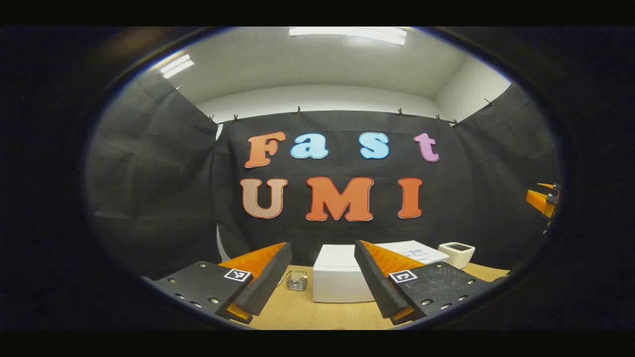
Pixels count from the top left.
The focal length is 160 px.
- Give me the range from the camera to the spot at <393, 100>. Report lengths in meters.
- 1.719 meters
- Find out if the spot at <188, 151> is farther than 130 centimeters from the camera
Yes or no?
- no
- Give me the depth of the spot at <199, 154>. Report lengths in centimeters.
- 93.8 centimeters
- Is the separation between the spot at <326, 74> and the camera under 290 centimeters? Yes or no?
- yes
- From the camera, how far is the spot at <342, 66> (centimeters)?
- 147.6 centimeters
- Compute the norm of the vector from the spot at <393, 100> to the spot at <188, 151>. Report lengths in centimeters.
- 236.6 centimeters
